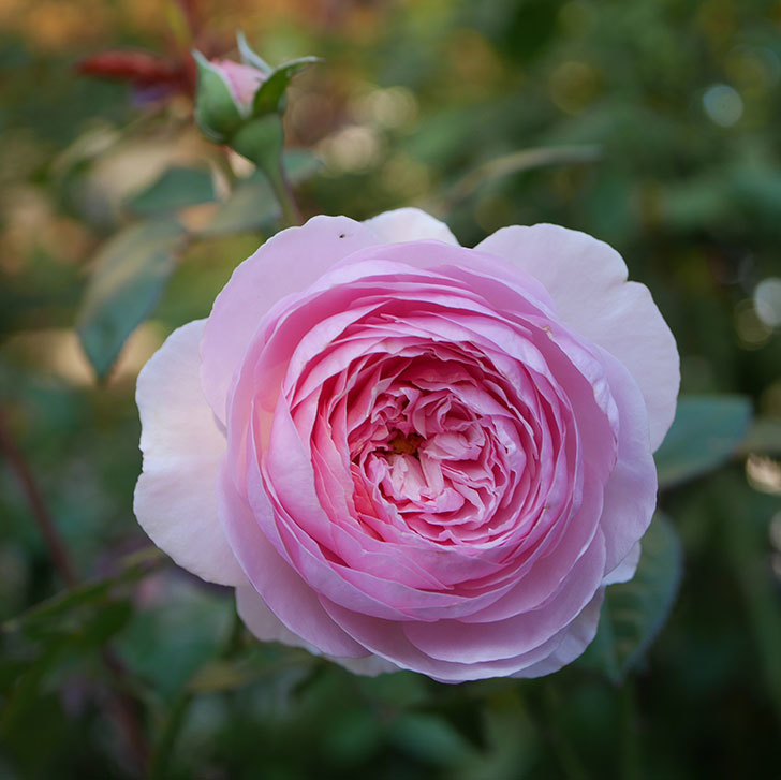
camera to pixel (429, 423) distance pls
Measure in cm.
24.9
camera to the green sepal at (215, 103) distance pls
Measure in cm.
26.7
camera to pixel (163, 518) distance pls
Measure in cm.
23.0
camera to pixel (430, 571) distance pls
Measure in cm.
22.8
camera to the outer rose petal at (182, 461) distance pls
Measure in cm.
23.4
